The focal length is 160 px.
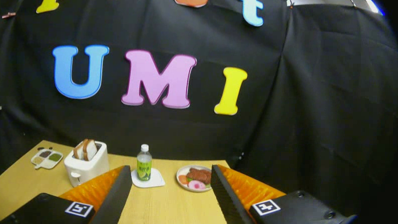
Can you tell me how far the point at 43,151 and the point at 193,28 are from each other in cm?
116.4

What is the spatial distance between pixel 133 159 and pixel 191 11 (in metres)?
1.016

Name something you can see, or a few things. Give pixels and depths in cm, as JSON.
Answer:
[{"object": "toaster", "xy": [86, 163], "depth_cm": 47.2}, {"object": "wooden desk", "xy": [174, 215], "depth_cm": 49.7}]

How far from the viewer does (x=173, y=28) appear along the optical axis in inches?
29.11

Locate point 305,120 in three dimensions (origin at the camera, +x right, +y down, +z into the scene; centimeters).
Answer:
(65.4, 6.8, 84.6)

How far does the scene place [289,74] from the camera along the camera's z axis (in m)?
0.942

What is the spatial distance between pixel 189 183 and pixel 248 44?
929 mm

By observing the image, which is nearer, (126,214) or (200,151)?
(126,214)

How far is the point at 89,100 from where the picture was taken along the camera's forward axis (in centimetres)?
73.1

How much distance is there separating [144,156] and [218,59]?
0.682 m

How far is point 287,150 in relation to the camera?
942mm

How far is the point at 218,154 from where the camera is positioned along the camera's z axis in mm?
1088

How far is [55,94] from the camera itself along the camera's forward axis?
0.652 metres

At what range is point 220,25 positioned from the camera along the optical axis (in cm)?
79.8

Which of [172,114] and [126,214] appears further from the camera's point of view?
[172,114]

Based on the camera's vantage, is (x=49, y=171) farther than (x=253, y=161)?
No

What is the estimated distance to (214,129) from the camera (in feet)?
3.294

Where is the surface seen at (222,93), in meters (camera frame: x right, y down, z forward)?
(0.134, -0.117, 0.934)
